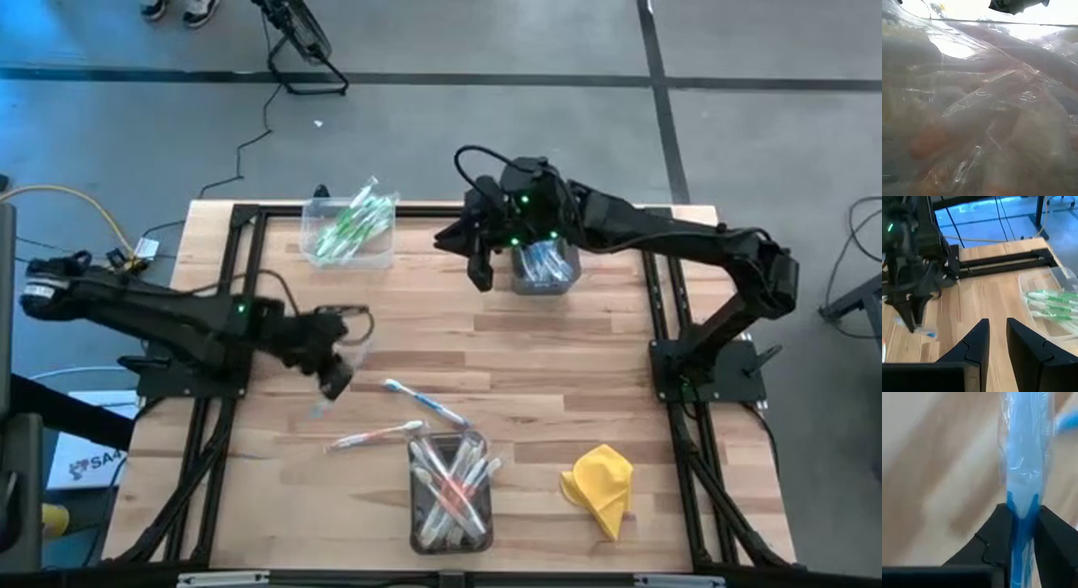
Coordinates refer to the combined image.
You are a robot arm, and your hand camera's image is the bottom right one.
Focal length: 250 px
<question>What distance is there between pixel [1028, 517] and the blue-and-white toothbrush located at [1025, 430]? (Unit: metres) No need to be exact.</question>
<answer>0.03 m</answer>
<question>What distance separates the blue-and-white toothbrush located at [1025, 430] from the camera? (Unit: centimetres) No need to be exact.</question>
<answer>8 cm</answer>
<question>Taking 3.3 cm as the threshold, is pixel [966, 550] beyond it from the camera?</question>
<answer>yes</answer>
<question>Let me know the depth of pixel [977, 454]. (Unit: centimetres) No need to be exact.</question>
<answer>20 cm</answer>
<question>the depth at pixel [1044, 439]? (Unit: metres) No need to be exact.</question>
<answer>0.09 m</answer>
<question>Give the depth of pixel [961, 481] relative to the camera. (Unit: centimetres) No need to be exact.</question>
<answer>19 cm</answer>
